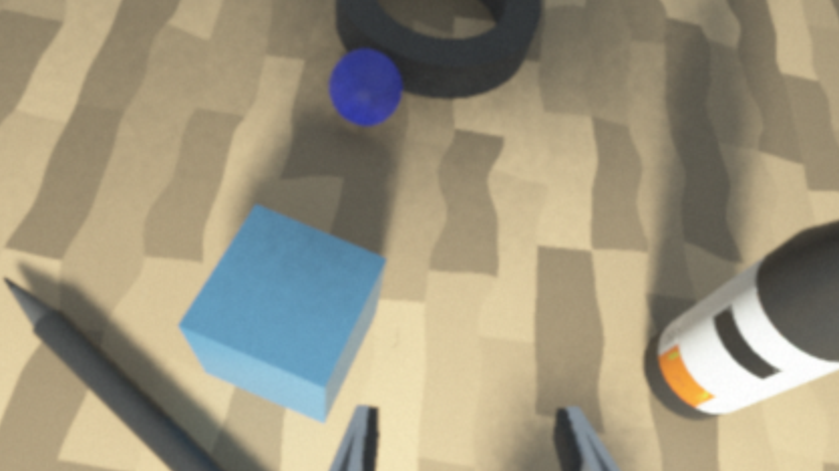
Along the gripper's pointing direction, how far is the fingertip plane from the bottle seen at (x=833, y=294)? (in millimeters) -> ~47 mm
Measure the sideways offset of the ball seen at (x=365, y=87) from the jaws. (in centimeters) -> left 3.8 cm
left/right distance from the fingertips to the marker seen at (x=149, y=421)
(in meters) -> left 0.110 m
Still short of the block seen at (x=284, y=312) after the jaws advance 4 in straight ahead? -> no
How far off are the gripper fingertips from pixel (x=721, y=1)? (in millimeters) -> ~391 mm
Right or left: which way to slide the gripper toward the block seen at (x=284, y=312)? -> left
